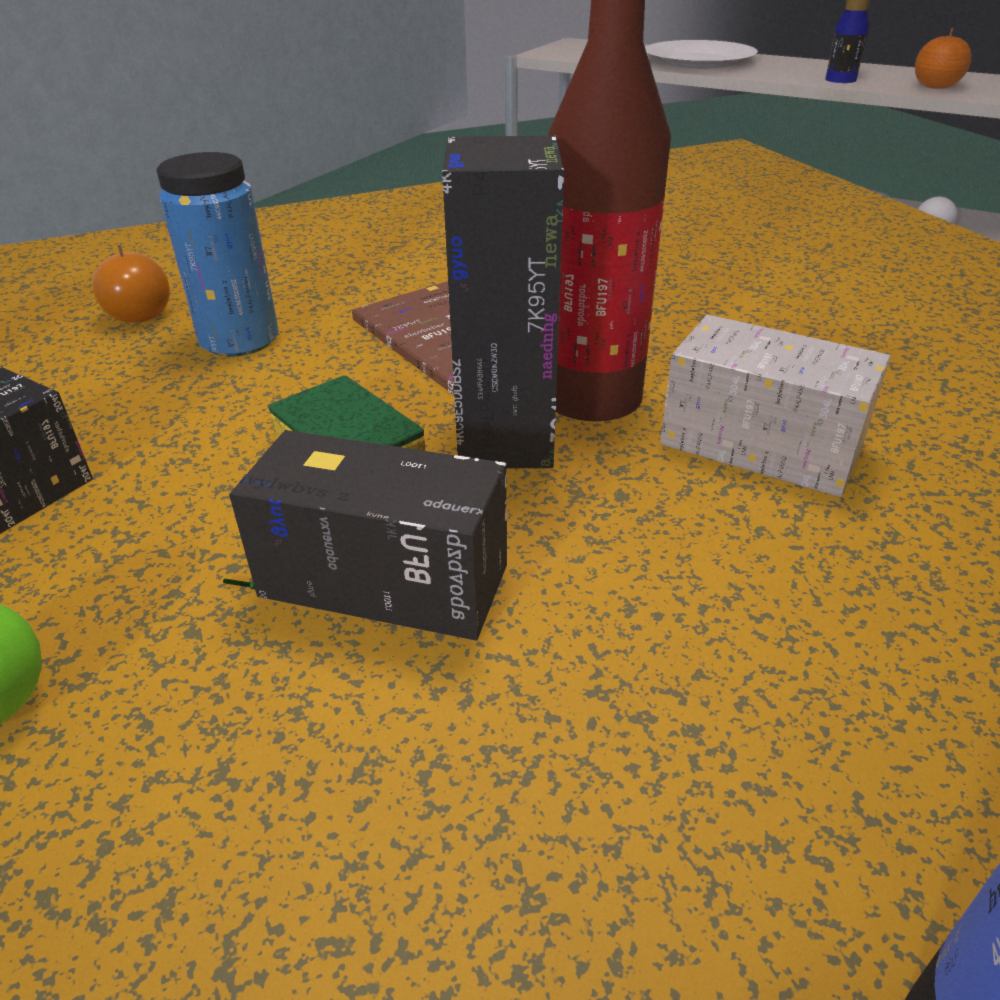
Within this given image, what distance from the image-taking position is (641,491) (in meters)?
0.527

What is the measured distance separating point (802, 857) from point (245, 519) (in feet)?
0.982

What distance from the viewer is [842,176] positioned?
13.304ft

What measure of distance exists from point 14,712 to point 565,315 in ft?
1.277

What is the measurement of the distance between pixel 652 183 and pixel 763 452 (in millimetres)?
182

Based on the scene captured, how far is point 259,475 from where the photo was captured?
0.421 meters

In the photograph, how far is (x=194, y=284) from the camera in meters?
0.635

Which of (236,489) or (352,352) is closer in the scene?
(236,489)

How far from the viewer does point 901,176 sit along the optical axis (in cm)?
404.4

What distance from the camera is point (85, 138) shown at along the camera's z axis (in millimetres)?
3057

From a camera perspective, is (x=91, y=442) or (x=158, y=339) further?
(x=158, y=339)

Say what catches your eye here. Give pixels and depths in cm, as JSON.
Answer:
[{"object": "jar", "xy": [218, 251], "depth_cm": 61.7}]

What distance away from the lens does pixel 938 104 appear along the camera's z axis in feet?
3.663

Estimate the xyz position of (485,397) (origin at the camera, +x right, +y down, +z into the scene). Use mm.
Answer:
(-9, -64, 513)

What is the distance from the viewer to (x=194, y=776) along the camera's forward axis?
1.204 feet

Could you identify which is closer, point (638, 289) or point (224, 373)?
point (638, 289)

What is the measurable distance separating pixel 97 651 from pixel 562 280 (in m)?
0.354

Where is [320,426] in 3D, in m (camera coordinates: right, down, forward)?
(-0.118, -0.048, 0.540)
